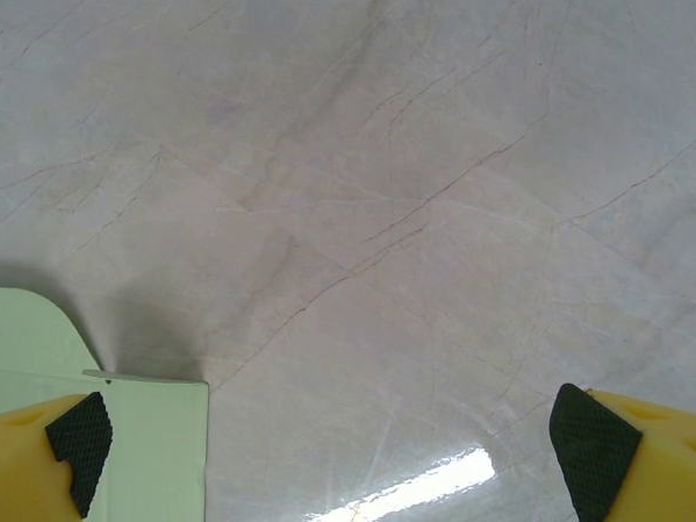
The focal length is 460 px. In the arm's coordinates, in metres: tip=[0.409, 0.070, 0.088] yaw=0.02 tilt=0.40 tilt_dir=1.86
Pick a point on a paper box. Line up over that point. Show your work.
Paper box: pixel (155, 452)
Where the gripper would land: (352, 324)
Error right in the image ~ -0.080 m
Error up in the image ~ -0.055 m
Image right, in the arm's axes = (cos(yaw), sin(yaw)) = (cos(0.02), sin(0.02)) = (1.000, 0.020)
Image up, in the arm's axes = (-sin(yaw), cos(yaw)) = (-0.020, 1.000)
Move = error right * image right + error up * image up = -0.080 * (1.000, 0.020) + (-0.055) * (-0.020, 1.000) = (-0.079, -0.057) m
Goal = tip + move = (0.409, 0.070) + (-0.079, -0.057) = (0.330, 0.013) m
Length of the move = sqrt((-0.079)**2 + (-0.057)**2) = 0.097 m
Lined up to begin with (within 0.02 m)? 0.097 >= 0.02, so no
